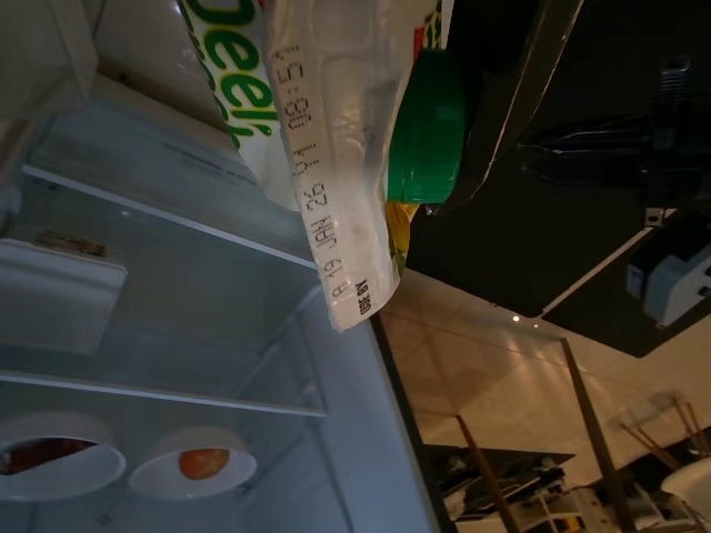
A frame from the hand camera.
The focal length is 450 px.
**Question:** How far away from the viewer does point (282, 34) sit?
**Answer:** about 7.2 cm

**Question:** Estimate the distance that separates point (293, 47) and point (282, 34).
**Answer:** about 0.3 cm

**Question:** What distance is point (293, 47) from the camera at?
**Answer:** about 7.2 cm

